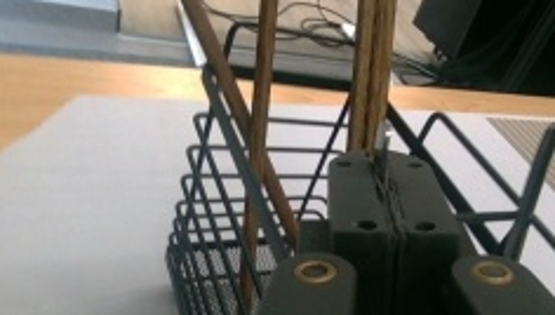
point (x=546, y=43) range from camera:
1.591 m
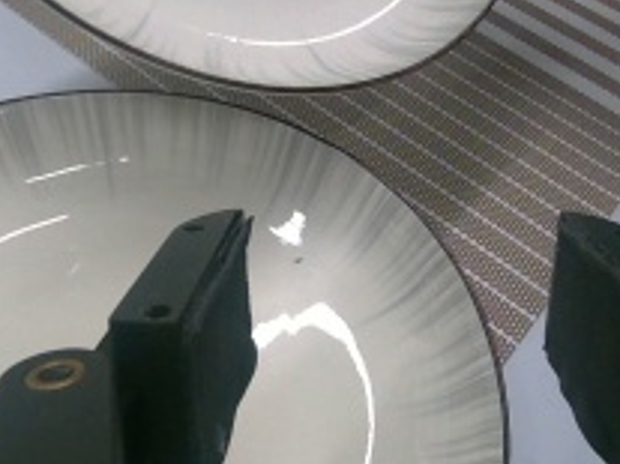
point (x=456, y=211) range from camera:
0.239 m
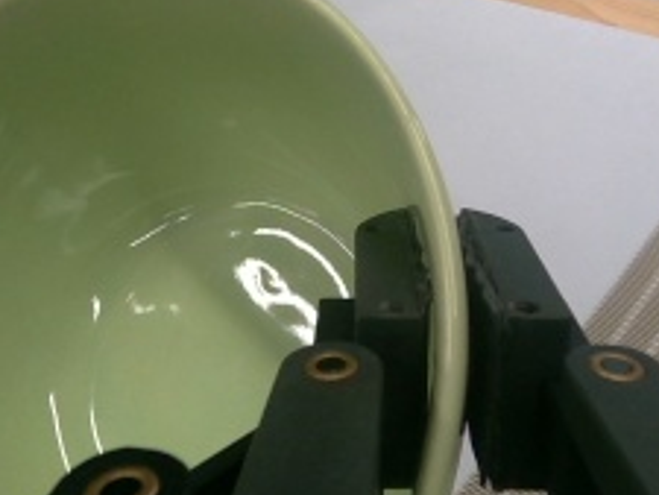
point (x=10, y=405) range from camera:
0.123 m
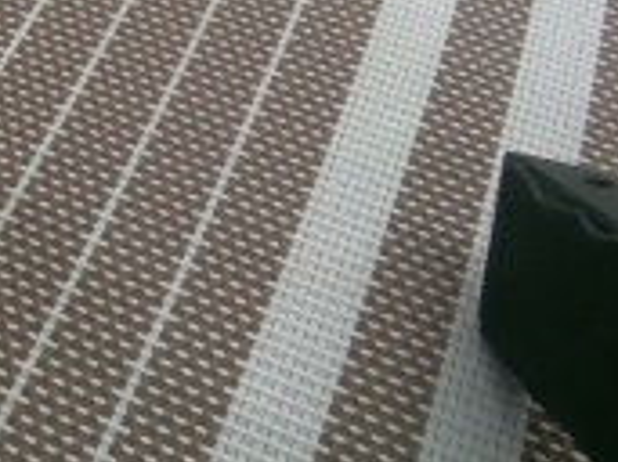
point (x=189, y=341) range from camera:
0.104 m
